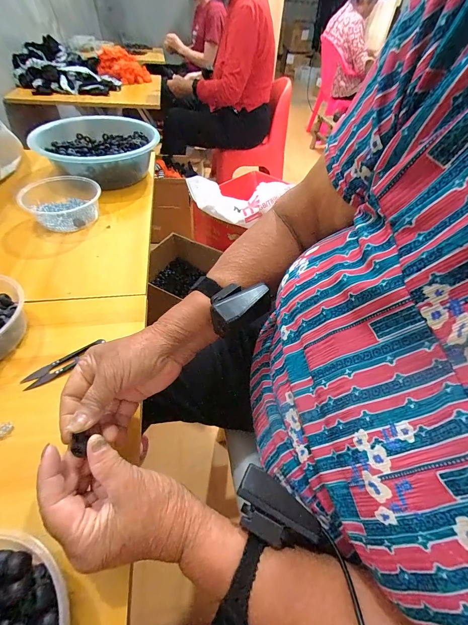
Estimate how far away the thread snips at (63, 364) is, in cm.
35.9
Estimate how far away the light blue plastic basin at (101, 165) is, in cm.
67.6
